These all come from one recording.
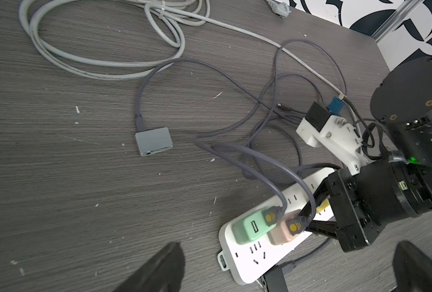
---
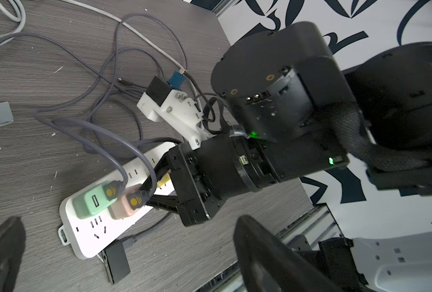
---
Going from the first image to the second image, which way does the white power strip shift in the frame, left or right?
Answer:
left
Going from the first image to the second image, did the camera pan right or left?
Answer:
right
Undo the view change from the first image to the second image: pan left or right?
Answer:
left
